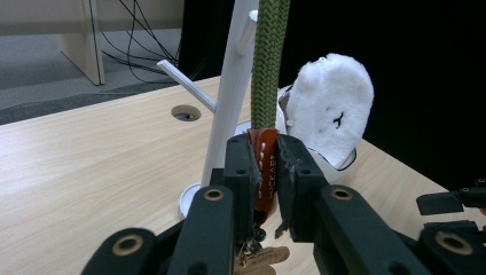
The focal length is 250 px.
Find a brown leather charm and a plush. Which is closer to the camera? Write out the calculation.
Brown leather charm: pixel (261, 135), depth ~ 9.9 cm
Plush: pixel (331, 96), depth ~ 27.8 cm
Comparison: 9.9 < 27.8
Answer: brown leather charm
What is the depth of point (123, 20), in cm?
136.9
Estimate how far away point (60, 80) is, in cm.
145.7
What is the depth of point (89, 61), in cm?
145.6
